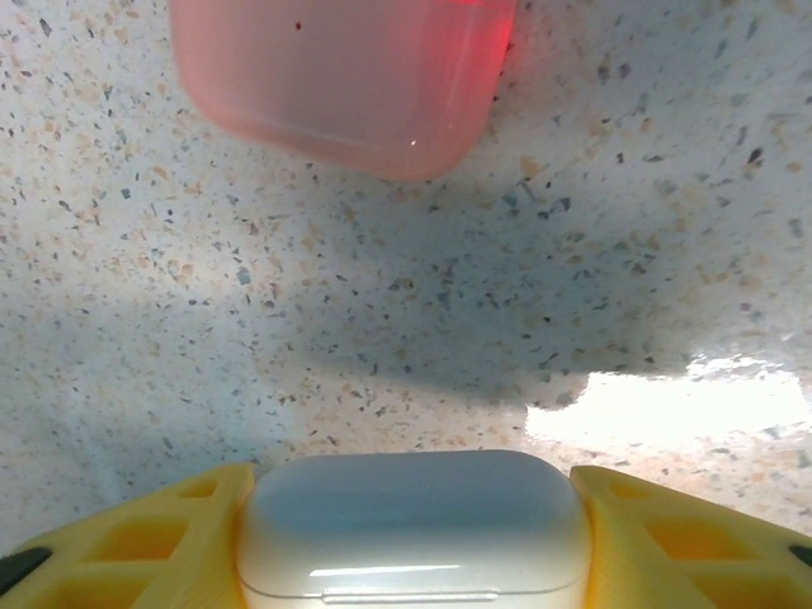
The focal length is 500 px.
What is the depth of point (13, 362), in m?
0.19
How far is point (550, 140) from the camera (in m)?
0.09
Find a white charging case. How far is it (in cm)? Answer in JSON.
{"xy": [412, 514], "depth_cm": 7.2}
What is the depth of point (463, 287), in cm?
11.0
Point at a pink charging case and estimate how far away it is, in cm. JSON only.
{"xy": [341, 78], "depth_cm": 7.7}
